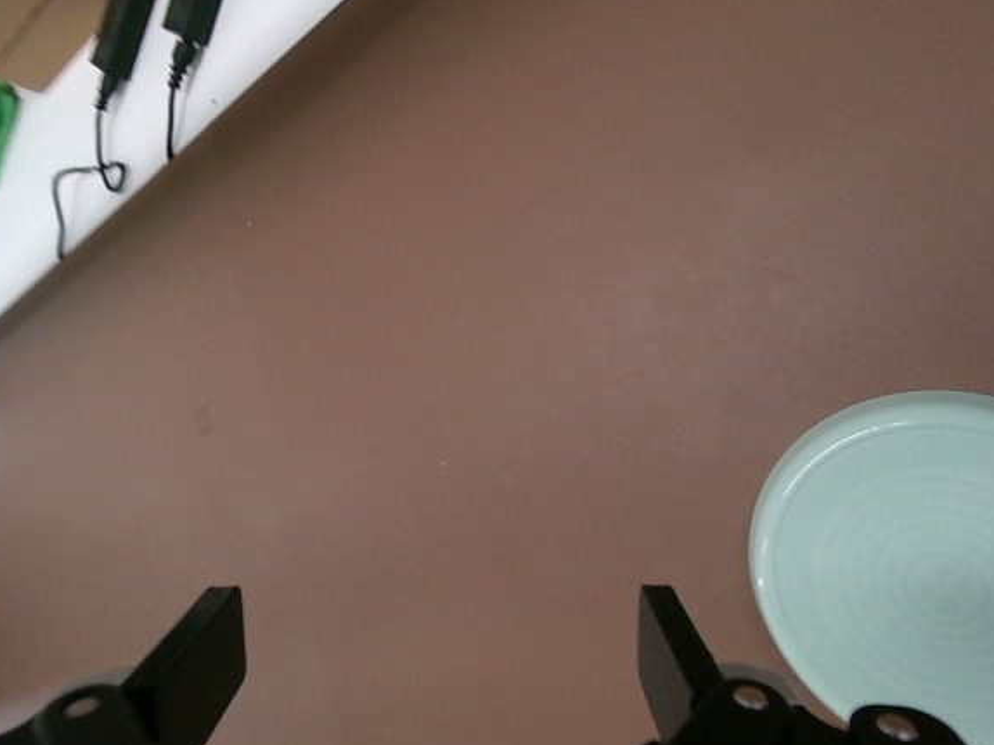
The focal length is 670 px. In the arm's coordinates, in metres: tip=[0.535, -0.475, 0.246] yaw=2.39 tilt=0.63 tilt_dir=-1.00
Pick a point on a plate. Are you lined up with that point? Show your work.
Plate: pixel (904, 557)
Spot straight below the gripper: (731, 475)
Offset right in the image ≈ 0.082 m
Offset up in the image ≈ -0.033 m
Image right, in the arm's axes = (cos(yaw), sin(yaw)) = (cos(2.39), sin(2.39)) = (-0.731, 0.683)
Image up, in the arm's axes = (-sin(yaw), cos(yaw)) = (-0.683, -0.731)
Move = offset right × image right + offset up × image up = 0.082 × (-0.731, 0.683) + (-0.033) × (-0.683, -0.731) = (-0.037, 0.080) m
New position = tip + move = (0.535, -0.475) + (-0.037, 0.080) = (0.498, -0.395) m
Length of the move = √((-0.037)² + 0.080²) = 0.088 m
Lined up (within 0.02 m)? 0.088 ≥ 0.02, so no
